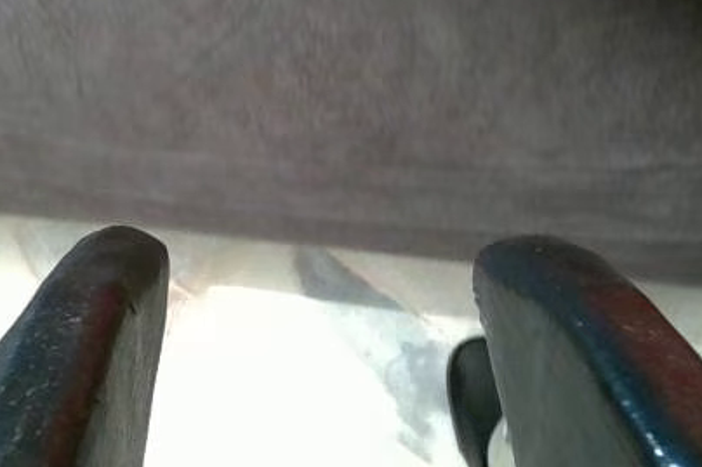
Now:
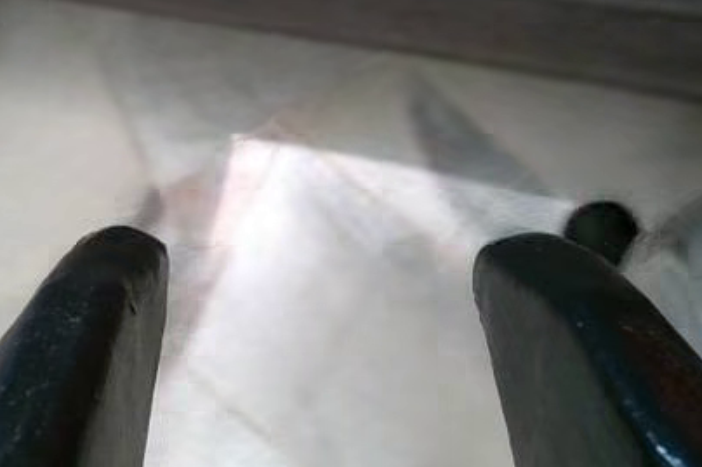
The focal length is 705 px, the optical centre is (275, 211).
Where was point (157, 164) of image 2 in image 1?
hidden
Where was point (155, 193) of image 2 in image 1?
hidden
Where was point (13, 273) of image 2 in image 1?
out of view
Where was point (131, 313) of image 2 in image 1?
on the gripper
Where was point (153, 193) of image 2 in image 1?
hidden
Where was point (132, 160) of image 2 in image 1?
hidden
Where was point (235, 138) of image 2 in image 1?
hidden
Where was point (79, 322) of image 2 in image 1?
on the gripper
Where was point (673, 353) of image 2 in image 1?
on the gripper
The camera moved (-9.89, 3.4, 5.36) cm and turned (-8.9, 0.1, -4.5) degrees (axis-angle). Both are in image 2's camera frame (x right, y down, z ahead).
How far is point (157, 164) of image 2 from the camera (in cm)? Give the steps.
Match in image 1: hidden, so can't triangulate
Depth ~ 67.1 cm
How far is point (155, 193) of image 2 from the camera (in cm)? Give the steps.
Match in image 1: hidden, so can't triangulate
Depth ~ 66.8 cm
